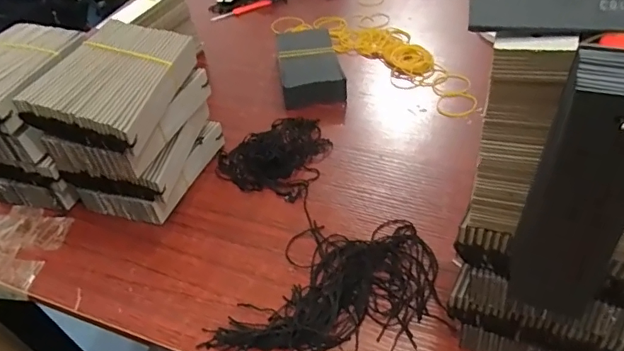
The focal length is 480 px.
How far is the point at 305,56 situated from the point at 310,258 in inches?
11.54

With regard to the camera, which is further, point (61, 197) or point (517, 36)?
point (61, 197)

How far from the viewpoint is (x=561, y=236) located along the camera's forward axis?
0.21 m

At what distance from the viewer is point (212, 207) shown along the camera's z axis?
0.50 metres

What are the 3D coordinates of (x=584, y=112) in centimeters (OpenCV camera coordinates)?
(9.4, -2.2, 16.7)

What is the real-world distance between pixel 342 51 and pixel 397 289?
38.9cm

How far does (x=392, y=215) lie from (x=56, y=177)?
0.33 m

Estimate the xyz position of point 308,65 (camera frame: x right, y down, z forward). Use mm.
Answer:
(-5, -138, 604)

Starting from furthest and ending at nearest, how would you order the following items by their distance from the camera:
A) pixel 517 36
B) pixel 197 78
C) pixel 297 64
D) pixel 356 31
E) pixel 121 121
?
pixel 356 31, pixel 297 64, pixel 197 78, pixel 121 121, pixel 517 36

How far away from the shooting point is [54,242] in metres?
0.48

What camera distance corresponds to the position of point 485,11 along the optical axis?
20.4 centimetres

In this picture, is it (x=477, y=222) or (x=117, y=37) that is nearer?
(x=477, y=222)

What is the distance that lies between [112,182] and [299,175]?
0.18 metres

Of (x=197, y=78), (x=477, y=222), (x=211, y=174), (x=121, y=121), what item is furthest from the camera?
(x=211, y=174)

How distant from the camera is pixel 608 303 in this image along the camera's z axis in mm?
270

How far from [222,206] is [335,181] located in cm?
12.1

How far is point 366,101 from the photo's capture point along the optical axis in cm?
59.8

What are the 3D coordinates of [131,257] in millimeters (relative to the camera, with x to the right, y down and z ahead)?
(-173, 79, 463)

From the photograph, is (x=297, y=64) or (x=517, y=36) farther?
(x=297, y=64)

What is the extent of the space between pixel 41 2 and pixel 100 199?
1337mm

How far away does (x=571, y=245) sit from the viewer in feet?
0.69

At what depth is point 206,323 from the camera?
400 mm

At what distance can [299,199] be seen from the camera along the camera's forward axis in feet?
1.60
